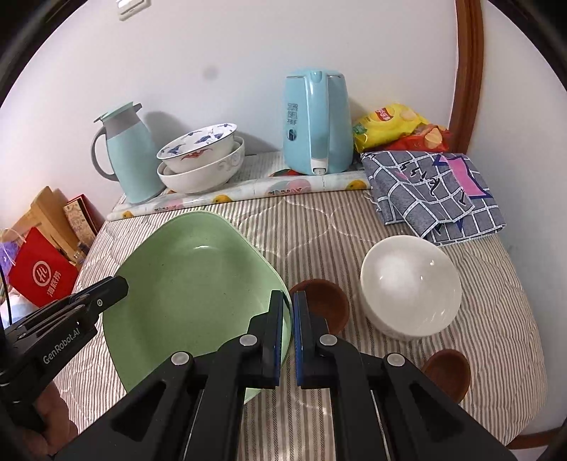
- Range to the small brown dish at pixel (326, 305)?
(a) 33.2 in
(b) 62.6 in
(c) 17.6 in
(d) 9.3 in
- d
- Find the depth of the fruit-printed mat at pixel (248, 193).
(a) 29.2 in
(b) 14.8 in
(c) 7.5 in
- b
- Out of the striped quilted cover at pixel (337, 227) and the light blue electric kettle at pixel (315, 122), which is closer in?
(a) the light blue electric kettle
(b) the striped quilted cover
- a
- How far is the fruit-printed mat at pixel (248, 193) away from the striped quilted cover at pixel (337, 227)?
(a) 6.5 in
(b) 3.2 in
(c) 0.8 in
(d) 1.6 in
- a
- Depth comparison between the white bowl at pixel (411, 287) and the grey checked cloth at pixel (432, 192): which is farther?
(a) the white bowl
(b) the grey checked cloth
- b
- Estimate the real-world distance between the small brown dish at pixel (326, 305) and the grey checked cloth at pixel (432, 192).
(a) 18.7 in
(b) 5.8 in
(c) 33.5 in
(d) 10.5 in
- d
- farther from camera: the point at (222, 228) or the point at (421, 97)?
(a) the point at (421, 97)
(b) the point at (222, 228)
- a
